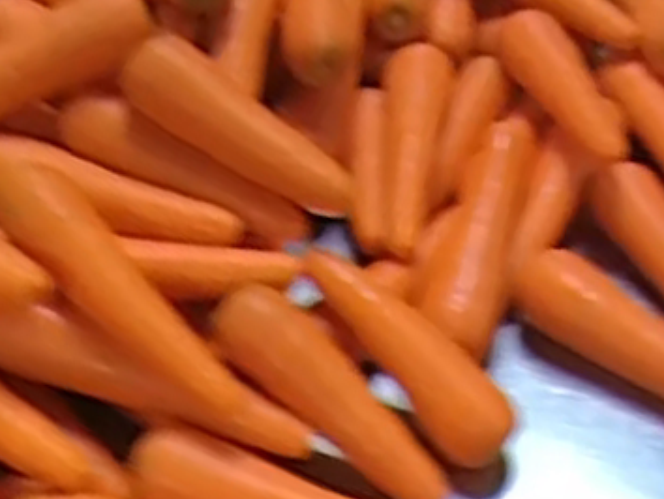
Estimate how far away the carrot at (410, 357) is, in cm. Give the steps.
Edge pixels: (313, 249), (497, 457)
Actual size ≈ 15.1 cm
Apparent size = sqrt((497 - 313)^2 + (457 - 249)^2) = 278 px
Focal length ≈ 1210 px
Distance = focal length * actual size / apparent size = 1210 * 15.1 / 278 = 65.7 cm
